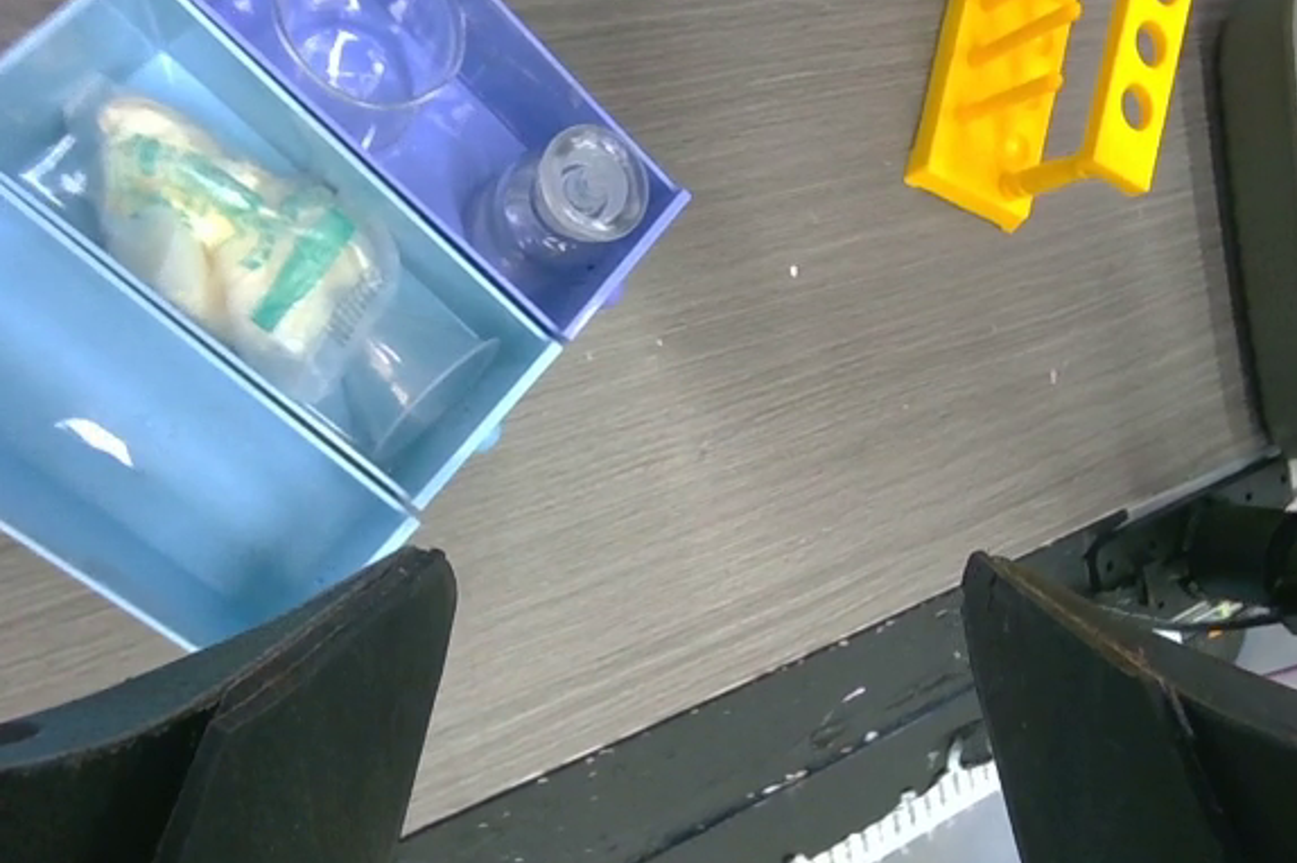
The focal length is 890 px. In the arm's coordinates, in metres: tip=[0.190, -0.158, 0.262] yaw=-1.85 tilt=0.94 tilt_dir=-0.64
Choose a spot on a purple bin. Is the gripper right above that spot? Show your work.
Purple bin: pixel (509, 98)
Spot straight below the gripper: (447, 490)
Gap right in the image ≈ 0.018 m
Gap up in the image ≈ 0.155 m
Image right, in the arm's axes = (cos(yaw), sin(yaw)) = (cos(-1.85), sin(-1.85)) = (-0.276, -0.961)
Image up, in the arm's axes = (-sin(yaw), cos(yaw)) = (0.961, -0.276)
Move = gap right × image right + gap up × image up = 0.018 × (-0.276, -0.961) + 0.155 × (0.961, -0.276) = (0.144, -0.060) m
Target = tip + move = (0.190, -0.158) + (0.144, -0.060) = (0.334, -0.218) m
Distance to move = √(0.144² + (-0.060)²) = 0.156 m
Lined up (within 0.02 m)? 0.156 ≥ 0.02, so no
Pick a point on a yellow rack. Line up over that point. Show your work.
Yellow rack: pixel (1011, 93)
Spot straight below the gripper: (447, 490)
Gap right in the image ≈ 0.254 m
Gap up in the image ≈ 0.189 m
Image right, in the arm's axes = (cos(yaw), sin(yaw)) = (cos(-1.85), sin(-1.85)) = (-0.276, -0.961)
Image up, in the arm's axes = (-sin(yaw), cos(yaw)) = (0.961, -0.276)
Move = gap right × image right + gap up × image up = 0.254 × (-0.276, -0.961) + 0.189 × (0.961, -0.276) = (0.112, -0.296) m
Target = tip + move = (0.190, -0.158) + (0.112, -0.296) = (0.302, -0.454) m
Distance to move = √(0.112² + (-0.296)²) = 0.316 m
Lined up to begin with (within 0.02 m)? 0.316 ≥ 0.02, so no
